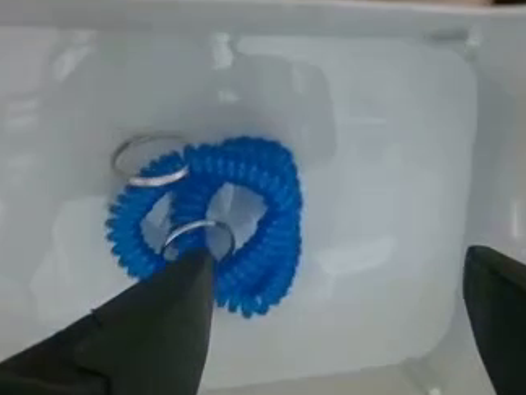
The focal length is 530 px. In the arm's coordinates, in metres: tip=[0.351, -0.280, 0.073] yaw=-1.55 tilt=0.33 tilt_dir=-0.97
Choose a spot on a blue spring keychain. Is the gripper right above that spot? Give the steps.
Blue spring keychain: at (210, 223)
Where the gripper would land: (271, 208)
Gap right in the image ≈ -0.017 m
Gap up in the image ≈ -0.005 m
Image right, in the arm's axes = (cos(yaw), sin(yaw)) = (cos(-1.55), sin(-1.55)) = (0.021, -1.000)
Image up, in the arm's axes = (-sin(yaw), cos(yaw)) = (1.000, 0.021)
Move = gap right × image right + gap up × image up = -0.017 × (0.021, -1.000) + (-0.005) × (1.000, 0.021) = (-0.005, 0.017) m
Goal = tip + move = (0.351, -0.280) + (-0.005, 0.017) = (0.346, -0.263) m
Length of the move = √((-0.005)² + 0.017²) = 0.018 m
Lined up (within 0.02 m)? 0.018 < 0.02, so yes
